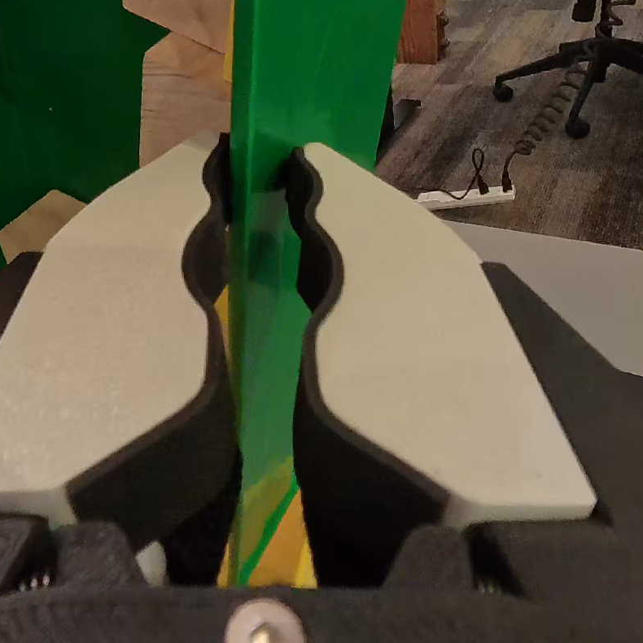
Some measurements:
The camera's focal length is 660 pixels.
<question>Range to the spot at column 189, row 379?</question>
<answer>76 millimetres</answer>
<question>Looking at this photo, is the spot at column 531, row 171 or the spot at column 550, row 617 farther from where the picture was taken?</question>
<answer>the spot at column 531, row 171</answer>
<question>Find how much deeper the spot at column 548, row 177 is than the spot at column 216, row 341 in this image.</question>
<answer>1865 millimetres</answer>
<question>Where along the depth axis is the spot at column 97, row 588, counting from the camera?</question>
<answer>57 millimetres</answer>
